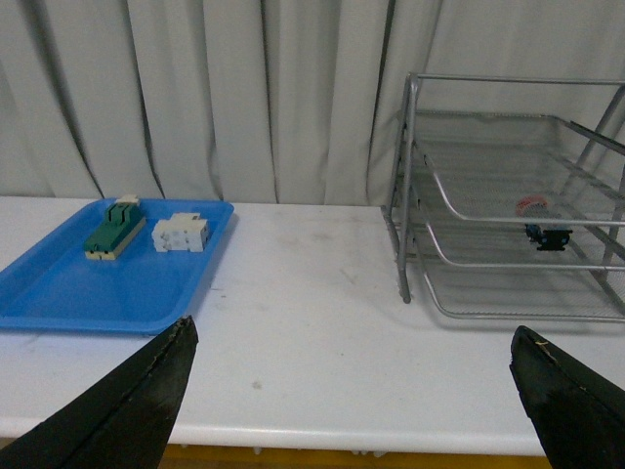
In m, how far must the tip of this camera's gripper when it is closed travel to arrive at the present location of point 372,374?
0.337

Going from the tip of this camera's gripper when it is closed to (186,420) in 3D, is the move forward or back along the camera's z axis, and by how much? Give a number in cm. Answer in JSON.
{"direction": "forward", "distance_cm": 26.1}

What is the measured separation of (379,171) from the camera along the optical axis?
70.0cm

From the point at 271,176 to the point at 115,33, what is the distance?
1.065ft

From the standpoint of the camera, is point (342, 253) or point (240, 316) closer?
point (240, 316)

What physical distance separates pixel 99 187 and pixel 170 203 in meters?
0.177

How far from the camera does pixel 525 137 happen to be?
65.4 centimetres

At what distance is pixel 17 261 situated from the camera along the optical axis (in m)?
0.521

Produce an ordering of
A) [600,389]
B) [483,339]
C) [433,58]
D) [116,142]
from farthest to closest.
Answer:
[116,142]
[433,58]
[483,339]
[600,389]

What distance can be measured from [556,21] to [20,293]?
32.92 inches

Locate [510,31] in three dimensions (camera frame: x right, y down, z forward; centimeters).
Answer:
(29.1, -30.6, 56.7)

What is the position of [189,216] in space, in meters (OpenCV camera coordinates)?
(-0.190, -0.037, 0.604)

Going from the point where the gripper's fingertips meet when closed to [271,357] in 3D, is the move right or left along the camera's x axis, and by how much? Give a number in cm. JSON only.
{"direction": "left", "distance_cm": 5.3}

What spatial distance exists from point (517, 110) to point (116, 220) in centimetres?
66.2

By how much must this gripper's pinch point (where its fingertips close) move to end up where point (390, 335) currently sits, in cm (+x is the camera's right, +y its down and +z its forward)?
(8.3, 9.1, 35.8)

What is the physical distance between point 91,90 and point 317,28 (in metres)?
0.383

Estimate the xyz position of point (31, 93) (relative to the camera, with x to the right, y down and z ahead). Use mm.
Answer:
(-441, -231, 606)

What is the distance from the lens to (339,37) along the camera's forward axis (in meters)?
0.570

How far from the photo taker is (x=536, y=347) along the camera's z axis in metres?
0.088

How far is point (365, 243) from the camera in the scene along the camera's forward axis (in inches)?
24.96

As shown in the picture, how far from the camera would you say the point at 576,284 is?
549 mm

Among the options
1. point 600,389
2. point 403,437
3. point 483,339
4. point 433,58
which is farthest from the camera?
point 433,58

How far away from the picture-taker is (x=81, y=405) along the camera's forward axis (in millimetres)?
68

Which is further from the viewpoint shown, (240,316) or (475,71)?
(475,71)

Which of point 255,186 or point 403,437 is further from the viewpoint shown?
point 255,186

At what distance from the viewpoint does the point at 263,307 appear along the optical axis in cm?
50.1

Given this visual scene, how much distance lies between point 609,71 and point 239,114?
0.585 metres
